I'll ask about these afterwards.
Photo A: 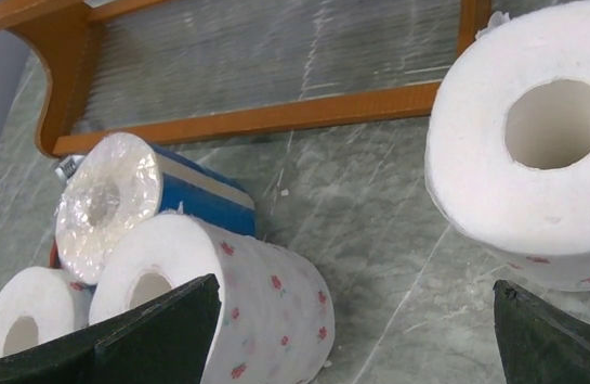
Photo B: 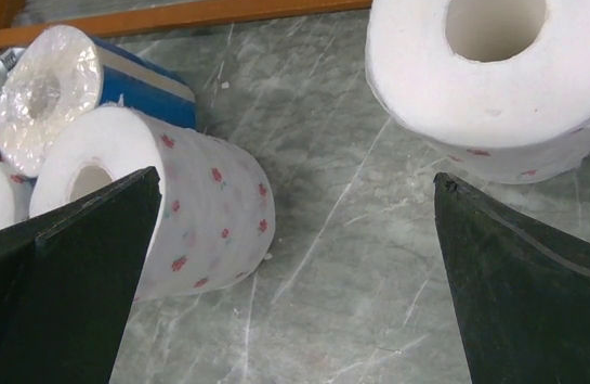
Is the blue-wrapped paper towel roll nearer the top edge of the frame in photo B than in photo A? Yes.
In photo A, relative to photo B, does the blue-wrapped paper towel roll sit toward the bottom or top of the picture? Bottom.
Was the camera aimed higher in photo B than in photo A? No.
